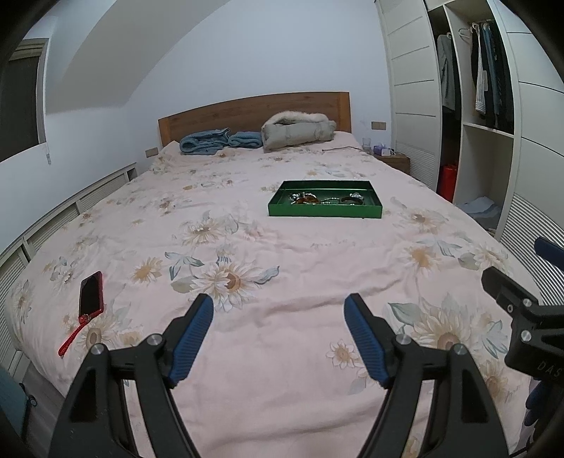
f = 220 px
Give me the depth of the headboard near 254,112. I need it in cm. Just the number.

173.9

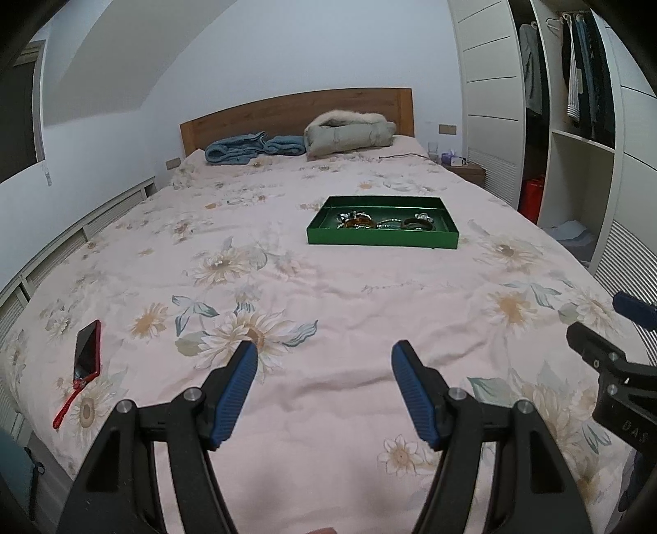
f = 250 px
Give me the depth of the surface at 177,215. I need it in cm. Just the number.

85.6

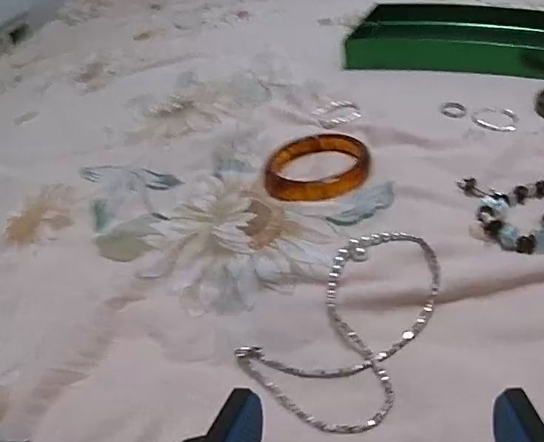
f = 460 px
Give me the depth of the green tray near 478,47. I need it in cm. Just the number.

40.3

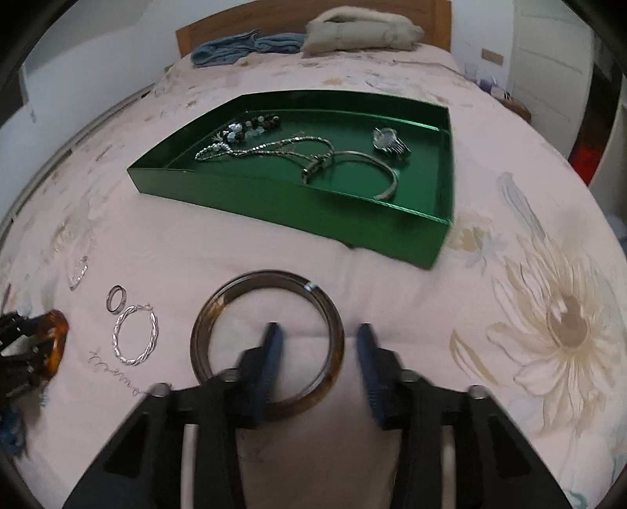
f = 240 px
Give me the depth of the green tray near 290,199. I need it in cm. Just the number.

13.1

